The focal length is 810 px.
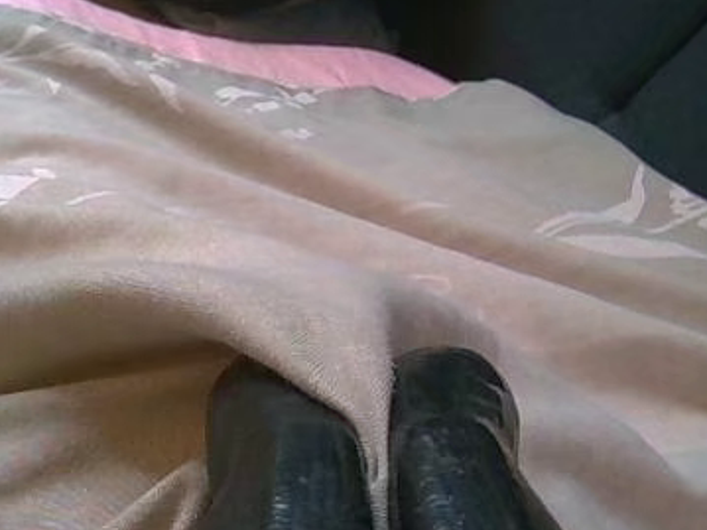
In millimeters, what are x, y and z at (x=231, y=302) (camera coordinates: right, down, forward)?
(-14, 4, 91)

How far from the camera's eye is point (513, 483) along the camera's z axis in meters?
0.065

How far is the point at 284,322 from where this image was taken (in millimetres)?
85

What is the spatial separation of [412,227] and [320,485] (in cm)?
24.7

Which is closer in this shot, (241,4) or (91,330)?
(91,330)

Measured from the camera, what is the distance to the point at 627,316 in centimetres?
26.9

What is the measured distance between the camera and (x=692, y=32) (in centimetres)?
51.6

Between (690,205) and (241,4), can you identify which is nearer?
(690,205)

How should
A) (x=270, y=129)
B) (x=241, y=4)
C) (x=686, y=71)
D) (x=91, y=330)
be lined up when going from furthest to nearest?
(x=241, y=4) > (x=686, y=71) > (x=270, y=129) > (x=91, y=330)

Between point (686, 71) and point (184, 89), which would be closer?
point (184, 89)

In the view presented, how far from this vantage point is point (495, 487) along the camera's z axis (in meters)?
0.063

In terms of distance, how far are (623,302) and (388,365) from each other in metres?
0.235

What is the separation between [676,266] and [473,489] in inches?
10.98

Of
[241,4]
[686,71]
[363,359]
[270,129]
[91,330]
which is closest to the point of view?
[363,359]

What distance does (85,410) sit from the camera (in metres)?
0.128

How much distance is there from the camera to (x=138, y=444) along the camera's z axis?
119 millimetres

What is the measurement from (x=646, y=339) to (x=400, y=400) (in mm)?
210

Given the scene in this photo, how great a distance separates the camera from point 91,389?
0.128m

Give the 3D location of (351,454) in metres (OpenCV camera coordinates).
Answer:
(0.000, 0.017, 0.068)

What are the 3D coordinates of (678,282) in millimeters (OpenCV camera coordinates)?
(121, 7, 303)

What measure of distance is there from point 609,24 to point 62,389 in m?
0.525

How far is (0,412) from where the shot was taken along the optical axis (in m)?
0.140
